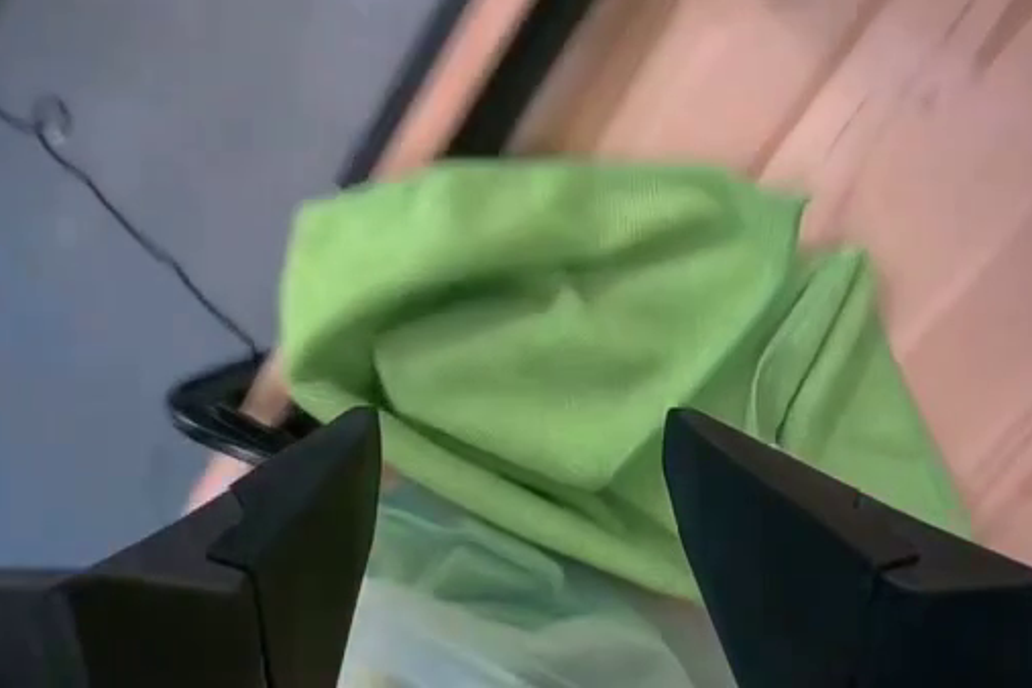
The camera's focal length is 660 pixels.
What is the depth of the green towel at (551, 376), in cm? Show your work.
Physical size: about 24.8 cm
Opposite edges: (288, 365), (906, 391)
Size in the image = sqrt((906 - 288)^2 + (391 - 365)^2) = 619 px
Depth = focal length * physical size / size in the image = 660 * 24.8 / 619 = 26.4 cm
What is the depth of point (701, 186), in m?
0.263
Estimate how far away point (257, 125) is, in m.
1.250
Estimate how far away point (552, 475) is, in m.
0.260
